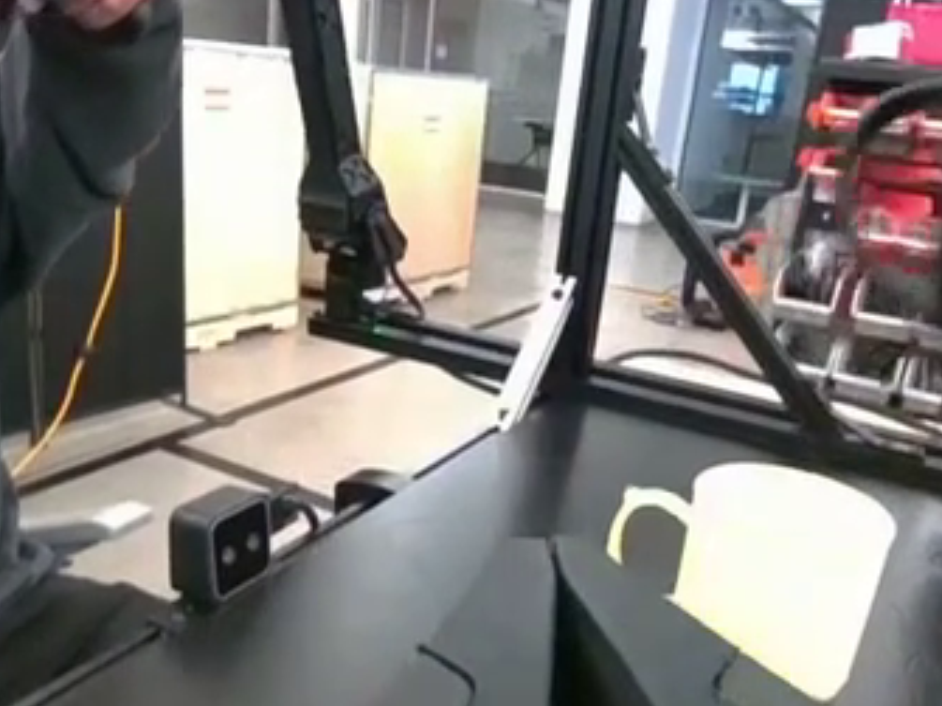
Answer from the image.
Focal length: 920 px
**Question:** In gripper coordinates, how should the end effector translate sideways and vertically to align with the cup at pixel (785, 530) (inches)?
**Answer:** 5 in right, 5 in down

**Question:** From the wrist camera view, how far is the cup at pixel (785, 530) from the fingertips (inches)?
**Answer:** 12 in

